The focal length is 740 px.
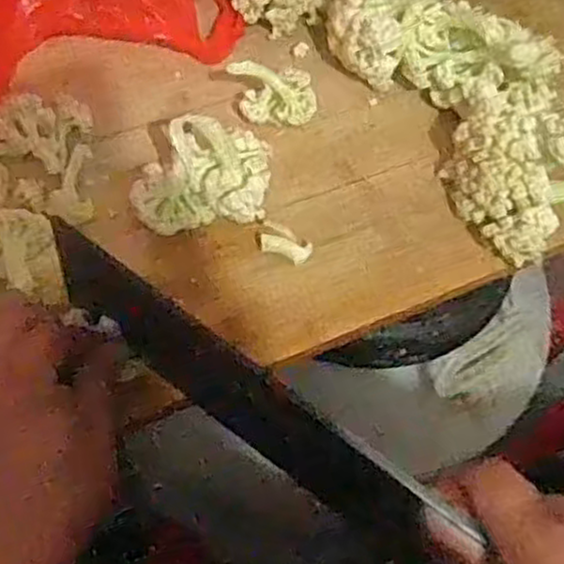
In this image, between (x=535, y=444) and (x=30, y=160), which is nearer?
(x=30, y=160)

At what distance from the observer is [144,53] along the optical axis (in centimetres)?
55.9

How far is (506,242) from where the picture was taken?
0.49 m

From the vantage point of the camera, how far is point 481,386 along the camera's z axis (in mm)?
606

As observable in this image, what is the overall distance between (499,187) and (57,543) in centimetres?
33.7

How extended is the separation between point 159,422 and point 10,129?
22.1 cm

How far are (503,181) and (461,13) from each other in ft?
0.46

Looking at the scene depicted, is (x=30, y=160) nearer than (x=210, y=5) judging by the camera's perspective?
Yes

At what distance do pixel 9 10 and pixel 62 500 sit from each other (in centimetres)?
34.1

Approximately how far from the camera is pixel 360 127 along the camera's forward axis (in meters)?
0.55

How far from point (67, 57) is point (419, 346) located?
0.34 meters

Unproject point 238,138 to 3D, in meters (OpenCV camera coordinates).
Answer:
(-0.029, -0.096, 0.484)

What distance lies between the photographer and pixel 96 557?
1.204 ft

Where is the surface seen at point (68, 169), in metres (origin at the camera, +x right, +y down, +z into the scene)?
(-0.144, -0.076, 0.484)

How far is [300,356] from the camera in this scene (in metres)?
0.46

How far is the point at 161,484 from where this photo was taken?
15.82 inches

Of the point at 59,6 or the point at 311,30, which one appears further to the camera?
the point at 311,30

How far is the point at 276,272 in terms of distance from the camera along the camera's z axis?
1.588ft

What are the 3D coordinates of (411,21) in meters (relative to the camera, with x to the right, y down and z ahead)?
(0.094, -0.191, 0.534)

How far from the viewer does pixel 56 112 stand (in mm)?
493

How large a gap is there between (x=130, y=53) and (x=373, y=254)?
0.802 ft

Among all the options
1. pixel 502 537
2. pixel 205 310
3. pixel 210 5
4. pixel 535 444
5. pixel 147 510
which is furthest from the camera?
pixel 535 444

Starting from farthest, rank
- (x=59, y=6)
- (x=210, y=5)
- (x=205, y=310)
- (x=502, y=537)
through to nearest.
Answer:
(x=210, y=5), (x=59, y=6), (x=205, y=310), (x=502, y=537)
